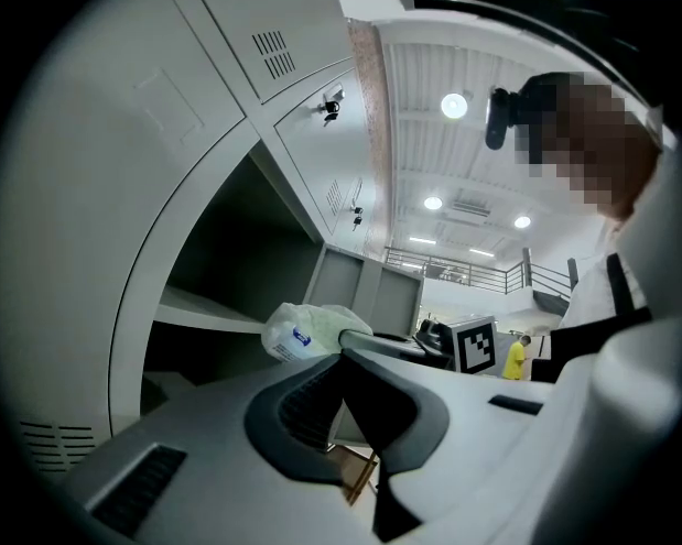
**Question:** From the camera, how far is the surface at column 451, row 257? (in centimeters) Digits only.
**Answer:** 540.9

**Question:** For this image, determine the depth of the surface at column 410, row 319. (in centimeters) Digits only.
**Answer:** 36.6

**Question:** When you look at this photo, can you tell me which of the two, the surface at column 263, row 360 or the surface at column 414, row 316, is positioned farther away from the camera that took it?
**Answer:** surface at column 414, row 316

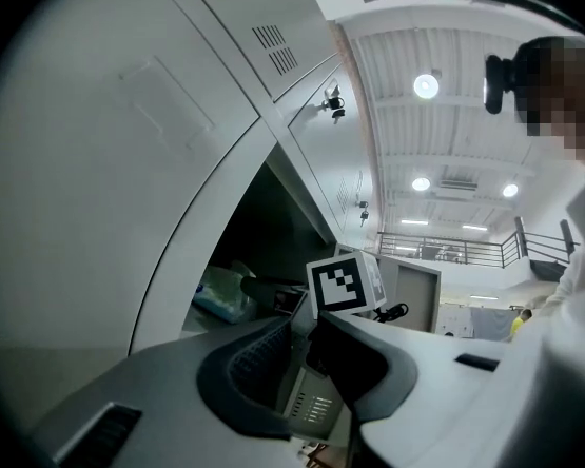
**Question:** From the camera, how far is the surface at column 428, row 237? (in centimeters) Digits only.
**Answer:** 417.2

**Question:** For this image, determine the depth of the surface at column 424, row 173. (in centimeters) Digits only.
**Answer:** 367.2

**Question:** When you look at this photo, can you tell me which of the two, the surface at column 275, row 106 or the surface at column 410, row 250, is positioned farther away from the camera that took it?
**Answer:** surface at column 410, row 250

